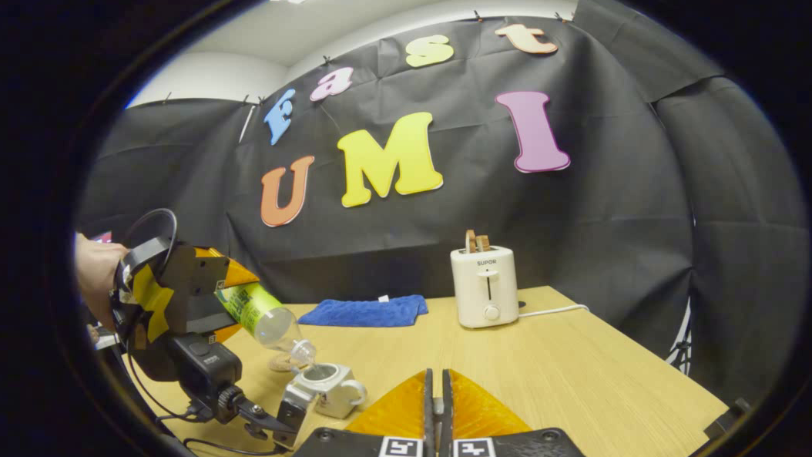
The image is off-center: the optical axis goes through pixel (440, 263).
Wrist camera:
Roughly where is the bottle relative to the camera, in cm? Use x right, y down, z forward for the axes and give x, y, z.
(-19.4, 4.8, 19.0)
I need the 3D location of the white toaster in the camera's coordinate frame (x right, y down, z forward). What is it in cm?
(8.0, 4.0, 45.2)
